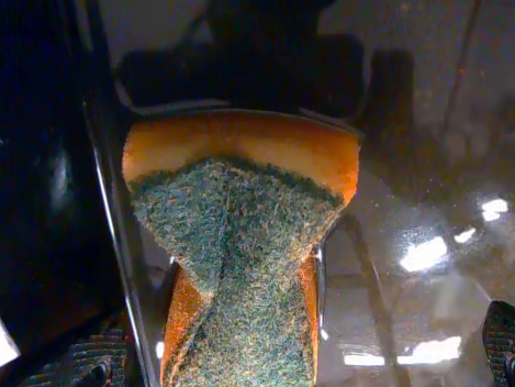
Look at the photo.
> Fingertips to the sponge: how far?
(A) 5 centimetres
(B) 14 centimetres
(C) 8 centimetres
(A)
